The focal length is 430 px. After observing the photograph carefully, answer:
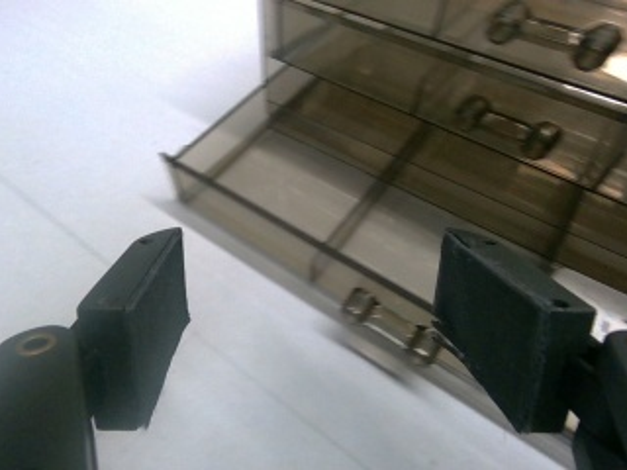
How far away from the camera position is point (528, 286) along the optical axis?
0.078 metres

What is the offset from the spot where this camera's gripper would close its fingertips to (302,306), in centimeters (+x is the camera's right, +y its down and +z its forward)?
(-0.3, 2.2, 5.9)

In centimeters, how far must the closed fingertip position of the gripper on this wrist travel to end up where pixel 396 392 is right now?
7.1

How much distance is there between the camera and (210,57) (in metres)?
0.280

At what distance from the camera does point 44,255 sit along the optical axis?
0.180 m

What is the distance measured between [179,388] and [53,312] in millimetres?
64

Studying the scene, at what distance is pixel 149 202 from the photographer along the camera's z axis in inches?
7.93

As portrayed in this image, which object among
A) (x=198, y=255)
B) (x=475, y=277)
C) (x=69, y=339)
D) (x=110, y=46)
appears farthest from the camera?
(x=110, y=46)

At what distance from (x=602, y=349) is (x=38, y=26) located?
0.385 m

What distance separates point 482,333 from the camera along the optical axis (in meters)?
0.088

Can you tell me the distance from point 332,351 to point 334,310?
0.056 feet

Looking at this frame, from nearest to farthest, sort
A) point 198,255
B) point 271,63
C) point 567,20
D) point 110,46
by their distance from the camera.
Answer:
point 567,20 < point 198,255 < point 271,63 < point 110,46

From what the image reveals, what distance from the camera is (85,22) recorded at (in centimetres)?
30.7

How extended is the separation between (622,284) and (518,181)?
5.7 centimetres

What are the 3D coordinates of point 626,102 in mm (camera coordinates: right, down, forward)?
(93, -40, 137)

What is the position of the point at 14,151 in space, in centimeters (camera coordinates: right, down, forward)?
(-16.5, -4.6, 21.9)

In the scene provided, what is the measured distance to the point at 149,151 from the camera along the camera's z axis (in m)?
0.223

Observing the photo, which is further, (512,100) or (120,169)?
(120,169)

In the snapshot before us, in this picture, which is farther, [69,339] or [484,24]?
[484,24]

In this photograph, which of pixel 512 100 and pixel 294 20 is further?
pixel 294 20

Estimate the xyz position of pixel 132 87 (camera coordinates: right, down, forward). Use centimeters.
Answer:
(-11.4, -9.3, 25.8)

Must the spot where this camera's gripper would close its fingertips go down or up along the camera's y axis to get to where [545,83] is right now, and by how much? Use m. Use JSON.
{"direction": "up", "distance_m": 0.056}

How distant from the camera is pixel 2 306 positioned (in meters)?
0.165

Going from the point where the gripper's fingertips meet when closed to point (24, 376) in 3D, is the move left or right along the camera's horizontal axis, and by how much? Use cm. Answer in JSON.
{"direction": "left", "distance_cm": 3.8}

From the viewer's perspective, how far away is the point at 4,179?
20.7 cm

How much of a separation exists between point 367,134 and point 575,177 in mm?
99

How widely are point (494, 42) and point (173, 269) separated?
126mm
